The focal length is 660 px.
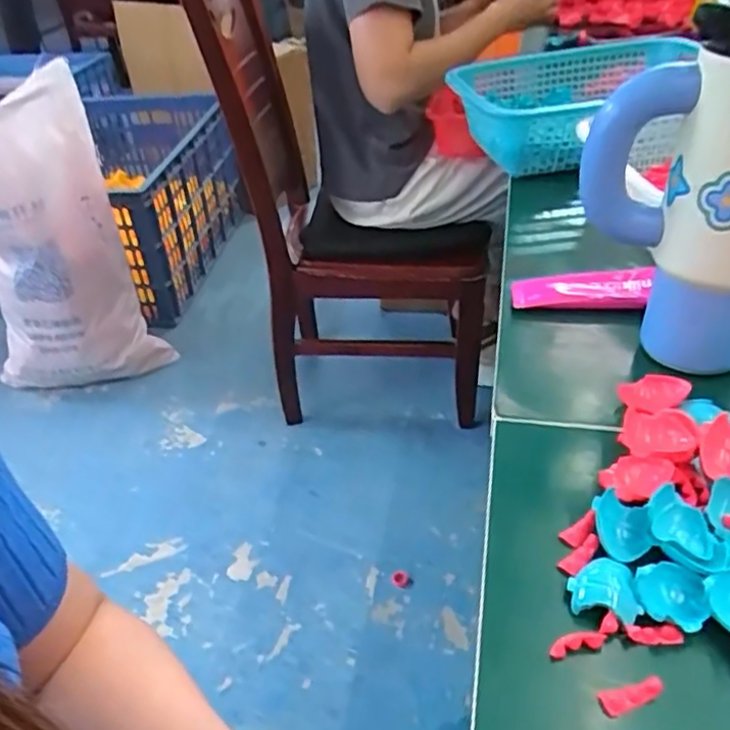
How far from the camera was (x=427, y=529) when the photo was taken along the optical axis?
4.460 ft

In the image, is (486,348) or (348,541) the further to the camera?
(486,348)

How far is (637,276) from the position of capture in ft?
2.02

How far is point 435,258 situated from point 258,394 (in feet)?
2.17

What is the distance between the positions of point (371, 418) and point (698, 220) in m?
1.31

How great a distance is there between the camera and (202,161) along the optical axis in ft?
7.40

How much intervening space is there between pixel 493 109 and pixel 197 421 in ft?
3.70

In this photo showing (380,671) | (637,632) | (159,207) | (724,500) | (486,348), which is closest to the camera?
(637,632)

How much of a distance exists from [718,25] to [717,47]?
0.01m

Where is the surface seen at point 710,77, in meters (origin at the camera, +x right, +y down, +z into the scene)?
(0.210, -0.175, 0.425)

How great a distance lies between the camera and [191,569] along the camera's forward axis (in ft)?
4.20

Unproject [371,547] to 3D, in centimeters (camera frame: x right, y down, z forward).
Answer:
(1.2, 37.5, 132.3)

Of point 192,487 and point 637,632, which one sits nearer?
point 637,632

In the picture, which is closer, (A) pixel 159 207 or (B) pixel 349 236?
(B) pixel 349 236

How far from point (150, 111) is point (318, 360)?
59.26 inches

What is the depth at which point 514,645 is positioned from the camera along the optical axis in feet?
1.17

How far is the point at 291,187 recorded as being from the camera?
5.194ft

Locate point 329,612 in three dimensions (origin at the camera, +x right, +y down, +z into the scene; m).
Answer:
(-0.068, 0.465, 1.205)

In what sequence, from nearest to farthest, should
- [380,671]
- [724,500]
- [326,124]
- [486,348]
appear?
[724,500] < [380,671] < [326,124] < [486,348]

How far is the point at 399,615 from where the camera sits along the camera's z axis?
3.911 ft

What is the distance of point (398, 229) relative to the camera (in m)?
1.37

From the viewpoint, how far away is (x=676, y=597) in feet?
1.19

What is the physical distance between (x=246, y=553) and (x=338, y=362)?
578 mm
